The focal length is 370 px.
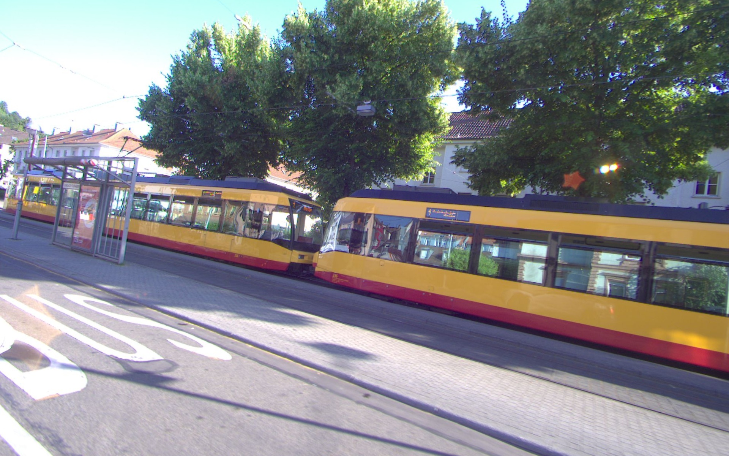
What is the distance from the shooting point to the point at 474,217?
9793 mm

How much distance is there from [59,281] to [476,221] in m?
9.34

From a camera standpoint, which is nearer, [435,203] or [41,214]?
[435,203]

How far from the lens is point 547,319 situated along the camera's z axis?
8657 millimetres

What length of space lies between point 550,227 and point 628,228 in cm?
152

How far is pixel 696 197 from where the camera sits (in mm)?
21075

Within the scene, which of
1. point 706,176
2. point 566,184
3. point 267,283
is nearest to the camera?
point 267,283

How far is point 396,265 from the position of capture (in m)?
10.7

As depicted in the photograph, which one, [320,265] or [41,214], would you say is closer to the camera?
[320,265]

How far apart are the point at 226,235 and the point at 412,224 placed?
23.5 feet

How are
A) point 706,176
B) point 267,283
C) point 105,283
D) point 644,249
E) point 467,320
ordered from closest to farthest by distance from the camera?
1. point 105,283
2. point 644,249
3. point 467,320
4. point 267,283
5. point 706,176

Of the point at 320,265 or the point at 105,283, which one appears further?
the point at 320,265

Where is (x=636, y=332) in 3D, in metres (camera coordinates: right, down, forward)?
(5.65, 1.89, 7.81)

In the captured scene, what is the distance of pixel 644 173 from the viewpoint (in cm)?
1181

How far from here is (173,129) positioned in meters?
22.5

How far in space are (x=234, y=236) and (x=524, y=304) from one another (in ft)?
34.0

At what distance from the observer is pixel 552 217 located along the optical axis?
8911mm

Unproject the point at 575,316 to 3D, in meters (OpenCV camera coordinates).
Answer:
(4.67, 1.68, 8.36)

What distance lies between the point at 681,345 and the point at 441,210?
5.79 m

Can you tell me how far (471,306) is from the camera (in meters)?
9.53

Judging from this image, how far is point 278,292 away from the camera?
9.93m

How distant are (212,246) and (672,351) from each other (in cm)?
1441

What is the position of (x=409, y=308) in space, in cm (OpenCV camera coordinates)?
(119, 183, 1014)
